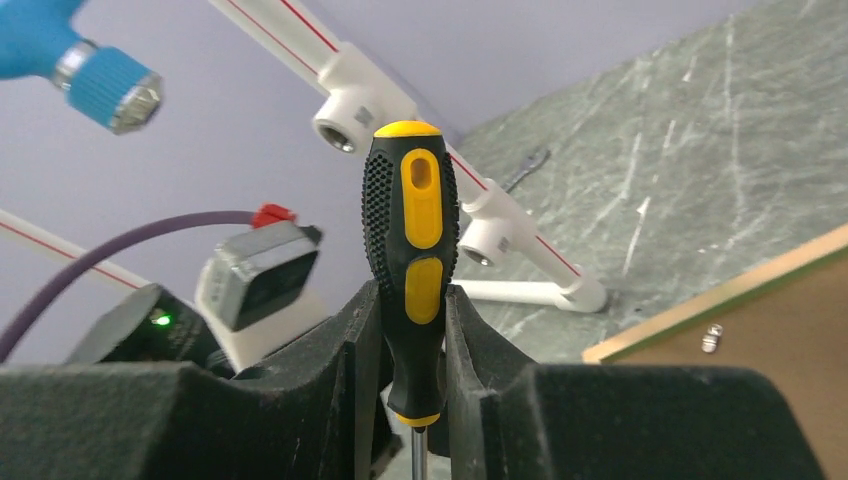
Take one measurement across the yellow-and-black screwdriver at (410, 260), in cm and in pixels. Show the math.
Real size ≈ 10.2 cm
Opposite edges: (410, 121), (410, 426)
Apparent size = 426 − 121 = 305 px
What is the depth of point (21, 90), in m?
0.588
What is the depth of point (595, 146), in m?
0.584
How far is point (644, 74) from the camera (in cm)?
59.3
